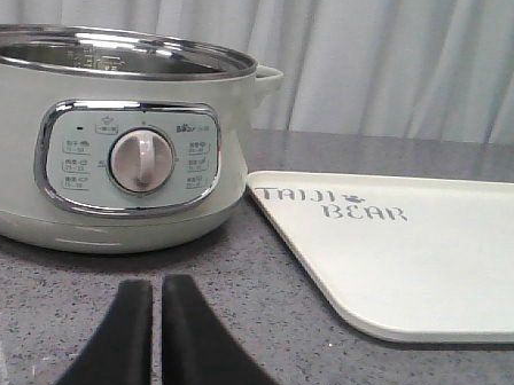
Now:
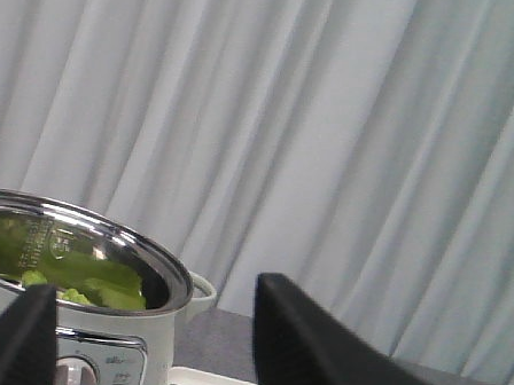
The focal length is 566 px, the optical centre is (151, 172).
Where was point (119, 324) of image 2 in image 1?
[181, 91]
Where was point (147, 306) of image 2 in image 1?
hidden
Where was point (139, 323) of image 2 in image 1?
[202, 88]
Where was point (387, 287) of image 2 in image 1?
[471, 69]
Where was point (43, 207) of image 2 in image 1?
[78, 37]
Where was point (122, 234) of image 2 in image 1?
[166, 45]
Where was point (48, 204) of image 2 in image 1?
[86, 30]
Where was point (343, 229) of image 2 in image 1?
[413, 15]
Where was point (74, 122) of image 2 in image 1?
out of view
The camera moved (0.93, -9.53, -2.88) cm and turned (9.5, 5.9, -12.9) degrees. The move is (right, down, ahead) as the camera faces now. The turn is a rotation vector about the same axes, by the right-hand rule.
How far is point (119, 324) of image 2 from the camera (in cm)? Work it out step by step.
In image 1: (181, 91)
Lens distortion: small
Without the rotation = (181, 91) rotated by (-9.5, -5.9, 12.9) degrees = (130, 187)
Shift in y = 187 - 324 = -137 px
Pixels from centre = 187 - 172 = 15 px
Depth = (focal length * move down - pixels from centre * move ahead) / shift = (566 * (-9.53) - 15 * (-2.88)) / (-137) = (-5393.98 - (-43.2)) / (-137) = -5350.78 / (-137) = 39.1 cm
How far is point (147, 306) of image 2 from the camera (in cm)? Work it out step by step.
In image 1: hidden, so can't triangulate
Estimated depth ~ 51.8 cm
